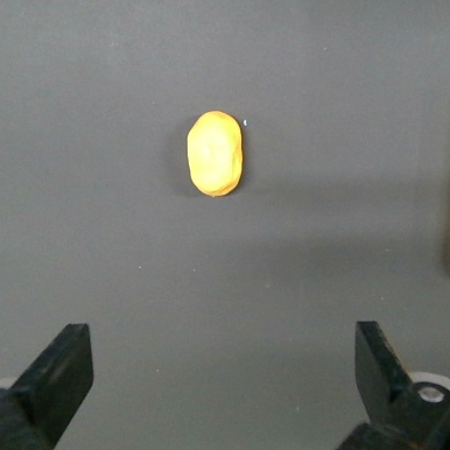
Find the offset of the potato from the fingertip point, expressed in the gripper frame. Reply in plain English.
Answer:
Expressed in the hand's own frame, the displacement to the potato is 29 millimetres to the left, 64 millimetres up and 321 millimetres forward.
